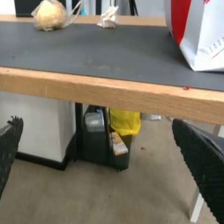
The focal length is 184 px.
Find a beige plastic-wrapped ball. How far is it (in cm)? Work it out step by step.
Position in the image: (50, 13)
Opposite edges: (33, 18), (66, 10)
Span in pixels = √((66 − 33)² + (18 − 10)²) = 34 px
Real span ≈ 9.7 cm
Depth = focal length × real span / span in pixels = 184 × 9.7 / 34 = 52.5 cm
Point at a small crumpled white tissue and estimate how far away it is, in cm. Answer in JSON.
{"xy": [108, 18], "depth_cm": 52.4}
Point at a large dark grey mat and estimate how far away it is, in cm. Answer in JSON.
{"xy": [84, 52], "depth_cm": 34.2}
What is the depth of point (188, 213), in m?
1.013
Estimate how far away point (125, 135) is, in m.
1.406
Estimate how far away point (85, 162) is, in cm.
130.8
